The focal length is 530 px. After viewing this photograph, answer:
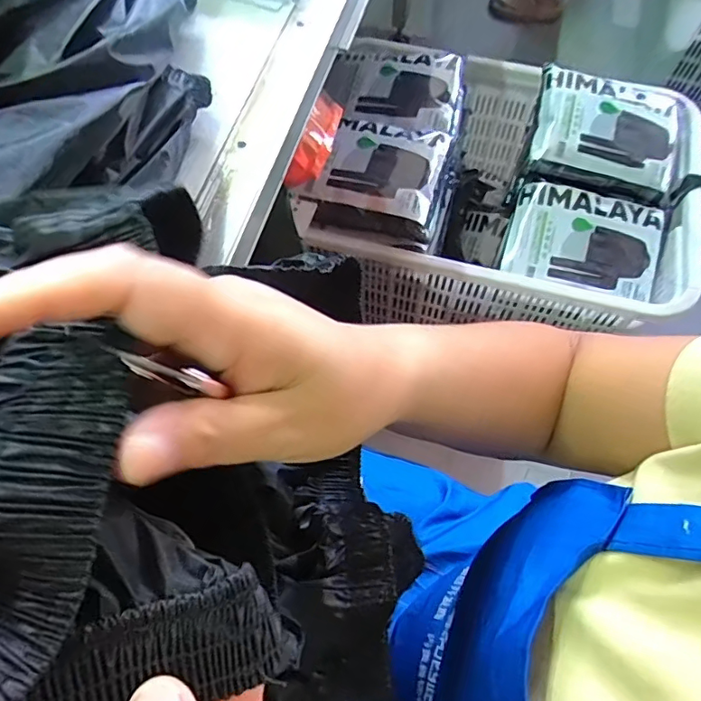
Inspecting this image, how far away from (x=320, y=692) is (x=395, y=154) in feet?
3.188

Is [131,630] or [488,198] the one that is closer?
[131,630]

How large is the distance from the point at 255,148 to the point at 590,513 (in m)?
0.409

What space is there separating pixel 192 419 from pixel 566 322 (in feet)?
3.646

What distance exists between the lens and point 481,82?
4.511 feet

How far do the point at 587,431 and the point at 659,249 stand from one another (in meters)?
0.967

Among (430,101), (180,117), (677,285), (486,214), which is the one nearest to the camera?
(180,117)

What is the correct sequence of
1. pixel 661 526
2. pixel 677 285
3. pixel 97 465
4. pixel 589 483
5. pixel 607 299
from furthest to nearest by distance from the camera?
pixel 677 285, pixel 607 299, pixel 589 483, pixel 661 526, pixel 97 465

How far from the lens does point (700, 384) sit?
0.891ft

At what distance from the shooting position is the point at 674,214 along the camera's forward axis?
113.9cm

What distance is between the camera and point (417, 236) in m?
1.028

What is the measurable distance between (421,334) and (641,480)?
0.140 meters

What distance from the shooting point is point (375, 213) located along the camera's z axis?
1.009 metres

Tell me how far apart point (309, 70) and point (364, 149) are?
581 mm

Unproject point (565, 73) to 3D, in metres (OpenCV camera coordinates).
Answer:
(0.485, -0.626, 1.202)

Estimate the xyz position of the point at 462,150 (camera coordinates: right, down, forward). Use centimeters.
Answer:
(32.8, -58.8, 156.2)

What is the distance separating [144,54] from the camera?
1.177ft

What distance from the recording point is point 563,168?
1.128m

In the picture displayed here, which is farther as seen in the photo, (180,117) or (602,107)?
(602,107)

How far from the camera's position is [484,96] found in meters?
1.413

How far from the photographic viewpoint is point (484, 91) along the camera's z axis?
140.4 centimetres

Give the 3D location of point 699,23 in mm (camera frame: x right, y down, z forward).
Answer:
(1157, -1082, 1761)

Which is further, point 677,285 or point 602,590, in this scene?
point 677,285
